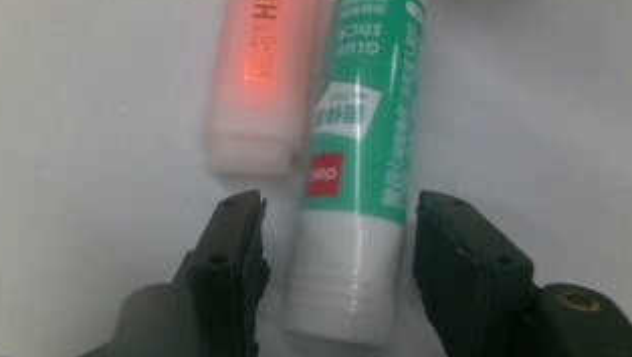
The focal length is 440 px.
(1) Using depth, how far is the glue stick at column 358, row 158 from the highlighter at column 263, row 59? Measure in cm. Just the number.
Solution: 3.8
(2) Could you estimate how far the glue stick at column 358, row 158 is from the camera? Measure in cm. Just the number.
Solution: 9.6
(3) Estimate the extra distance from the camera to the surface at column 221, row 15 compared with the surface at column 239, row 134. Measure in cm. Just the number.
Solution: 2.3
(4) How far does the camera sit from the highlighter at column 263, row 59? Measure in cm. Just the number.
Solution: 11.3
